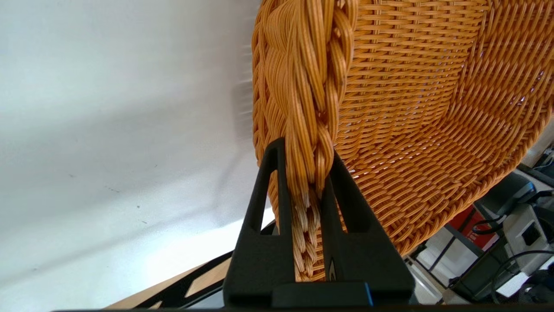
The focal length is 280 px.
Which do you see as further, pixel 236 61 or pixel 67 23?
pixel 236 61

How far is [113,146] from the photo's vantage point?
0.158 metres

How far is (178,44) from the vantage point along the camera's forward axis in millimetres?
147

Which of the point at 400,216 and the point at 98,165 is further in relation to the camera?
the point at 400,216

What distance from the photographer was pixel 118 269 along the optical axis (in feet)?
0.694

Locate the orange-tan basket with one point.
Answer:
(411, 108)

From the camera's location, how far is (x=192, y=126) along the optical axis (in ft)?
0.582

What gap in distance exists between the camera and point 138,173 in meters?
0.176

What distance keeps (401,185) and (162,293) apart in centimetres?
26.5

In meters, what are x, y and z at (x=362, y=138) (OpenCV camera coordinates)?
(0.067, -0.018, 0.230)

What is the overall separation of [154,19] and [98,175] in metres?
0.094

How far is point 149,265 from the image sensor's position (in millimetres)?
227

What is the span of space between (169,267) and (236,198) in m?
0.084

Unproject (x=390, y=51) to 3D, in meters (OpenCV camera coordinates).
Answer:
(0.076, -0.075, 0.193)

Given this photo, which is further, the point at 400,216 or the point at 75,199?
the point at 400,216

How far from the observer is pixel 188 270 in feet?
0.841

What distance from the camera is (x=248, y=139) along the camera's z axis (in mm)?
209
